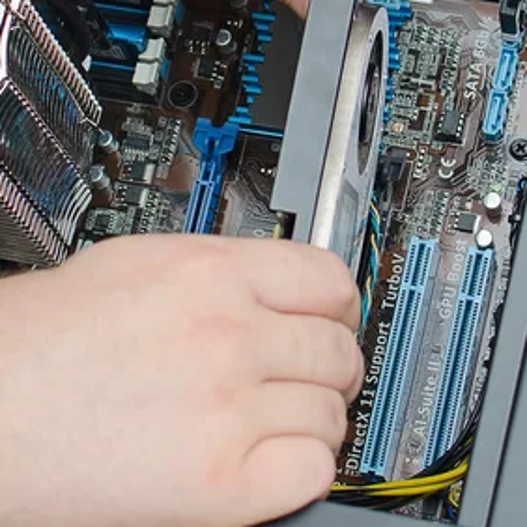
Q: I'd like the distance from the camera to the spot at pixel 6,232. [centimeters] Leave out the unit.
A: 87.2
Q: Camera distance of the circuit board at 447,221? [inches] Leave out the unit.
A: 35.1
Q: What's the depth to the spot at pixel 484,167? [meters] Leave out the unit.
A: 0.898
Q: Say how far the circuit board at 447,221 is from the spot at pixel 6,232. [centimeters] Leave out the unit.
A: 15.5
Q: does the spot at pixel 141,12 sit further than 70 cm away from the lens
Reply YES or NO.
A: YES.
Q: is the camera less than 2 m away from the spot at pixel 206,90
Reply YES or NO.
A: YES.
